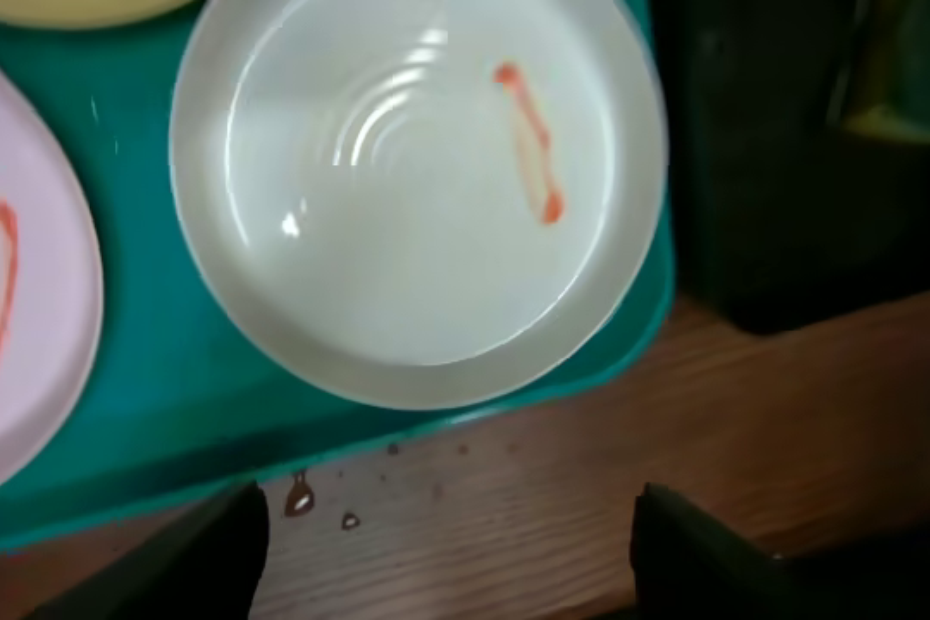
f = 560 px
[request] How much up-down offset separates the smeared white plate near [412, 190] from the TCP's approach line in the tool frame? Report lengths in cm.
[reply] up: 1.7
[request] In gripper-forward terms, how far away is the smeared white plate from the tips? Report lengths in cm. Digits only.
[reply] 15.3
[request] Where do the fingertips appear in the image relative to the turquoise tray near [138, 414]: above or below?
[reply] below
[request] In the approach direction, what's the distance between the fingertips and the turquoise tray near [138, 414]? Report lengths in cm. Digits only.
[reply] 11.1
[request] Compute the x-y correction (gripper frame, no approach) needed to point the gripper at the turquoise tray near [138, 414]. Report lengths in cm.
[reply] left: 12.4, down: 6.3
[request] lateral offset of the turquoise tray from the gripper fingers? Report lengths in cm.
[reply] left: 12.4
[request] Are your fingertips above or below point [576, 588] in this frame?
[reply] above
